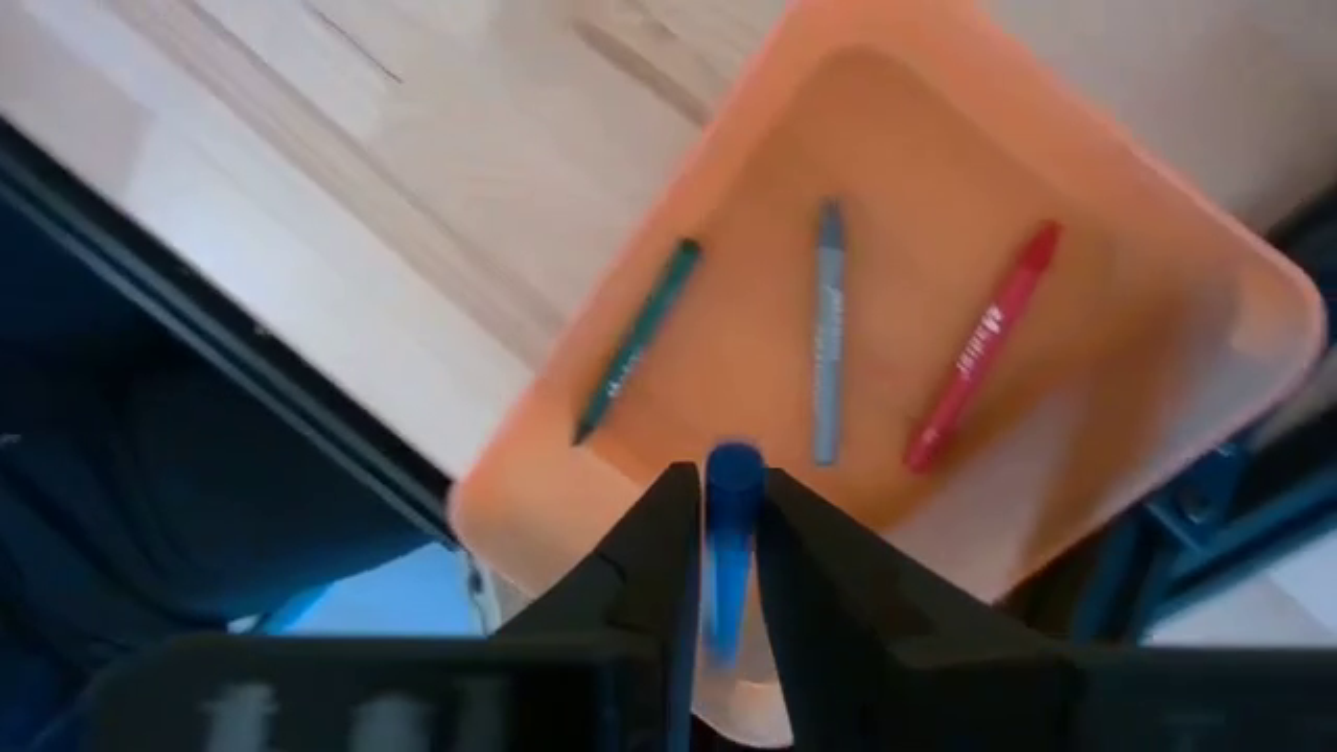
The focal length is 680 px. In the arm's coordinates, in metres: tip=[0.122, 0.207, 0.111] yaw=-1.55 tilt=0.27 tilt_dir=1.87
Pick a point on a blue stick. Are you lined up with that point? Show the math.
Blue stick: at (732, 548)
Where the gripper would land: (797, 277)
Offset right in the picture ≈ 0.003 m
Offset up in the picture ≈ -0.004 m
Picture right, in the arm's axes = (cos(yaw), sin(yaw)) = (cos(-1.55), sin(-1.55)) = (0.021, -1.000)
Picture up, in the arm's axes = (-sin(yaw), cos(yaw)) = (1.000, 0.021)
Move = offset right × picture right + offset up × picture up = 0.003 × (0.021, -1.000) + (-0.004) × (1.000, 0.021) = (-0.004, -0.003) m
Target = tip + move = (0.122, 0.207) + (-0.004, -0.003) = (0.118, 0.204) m
Distance to move = √((-0.004)² + (-0.003)²) = 0.005 m
Lined up (within 0.02 m)? 0.005 < 0.02, so yes
